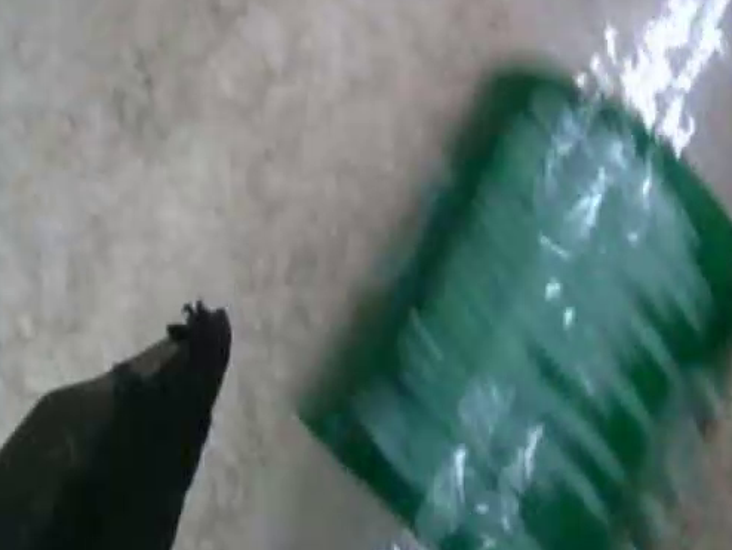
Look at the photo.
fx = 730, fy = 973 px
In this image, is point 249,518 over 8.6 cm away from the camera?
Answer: Yes.
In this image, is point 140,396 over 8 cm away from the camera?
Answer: Yes.
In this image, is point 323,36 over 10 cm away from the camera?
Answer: Yes.
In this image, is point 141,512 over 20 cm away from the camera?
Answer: No.
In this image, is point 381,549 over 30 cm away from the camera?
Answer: No.
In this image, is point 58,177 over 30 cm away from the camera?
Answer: No.
